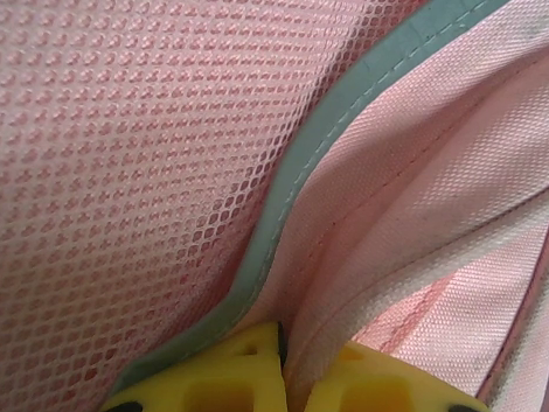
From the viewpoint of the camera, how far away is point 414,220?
0.085 metres

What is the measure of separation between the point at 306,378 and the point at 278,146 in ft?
0.143

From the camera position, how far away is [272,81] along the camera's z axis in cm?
8.8

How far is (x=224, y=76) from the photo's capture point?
0.083 meters

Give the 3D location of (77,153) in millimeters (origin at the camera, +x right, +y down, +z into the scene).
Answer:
(-30, -8, 71)

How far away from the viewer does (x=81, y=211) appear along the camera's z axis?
2.89 inches

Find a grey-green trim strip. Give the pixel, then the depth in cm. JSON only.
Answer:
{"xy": [353, 103], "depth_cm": 8.8}

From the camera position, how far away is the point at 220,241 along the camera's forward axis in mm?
90

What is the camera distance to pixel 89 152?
7.2 cm

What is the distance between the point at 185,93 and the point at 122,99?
1.1 cm

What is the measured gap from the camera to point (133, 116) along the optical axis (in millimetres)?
75

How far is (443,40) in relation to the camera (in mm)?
87

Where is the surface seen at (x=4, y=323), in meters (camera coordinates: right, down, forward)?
(-0.041, 0.018, 0.071)

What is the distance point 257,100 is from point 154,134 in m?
0.021
